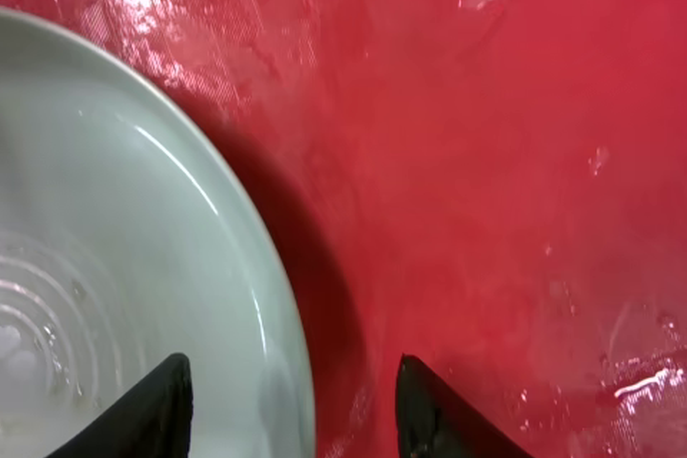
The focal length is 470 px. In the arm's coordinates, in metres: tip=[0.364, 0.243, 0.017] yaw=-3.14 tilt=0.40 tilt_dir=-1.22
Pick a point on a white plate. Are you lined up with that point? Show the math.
White plate: at (47, 209)
Where the gripper would land: (302, 347)
Offset right in the image ≈ -0.068 m
Offset up in the image ≈ 0.032 m
Image right, in the arm's axes = (cos(yaw), sin(yaw)) = (cos(-3.14), sin(-3.14)) = (-1.000, -0.002)
Image up, in the arm's axes = (-sin(yaw), cos(yaw)) = (0.002, -1.000)
Move = offset right × image right + offset up × image up = -0.068 × (-1.000, -0.002) + 0.032 × (0.002, -1.000) = (0.068, -0.032) m
Goal = tip + move = (0.364, 0.243) + (0.068, -0.032) = (0.432, 0.211) m
Distance to move = √(0.068² + (-0.032)²) = 0.075 m
Lined up (within 0.02 m)? 0.075 ≥ 0.02, so no
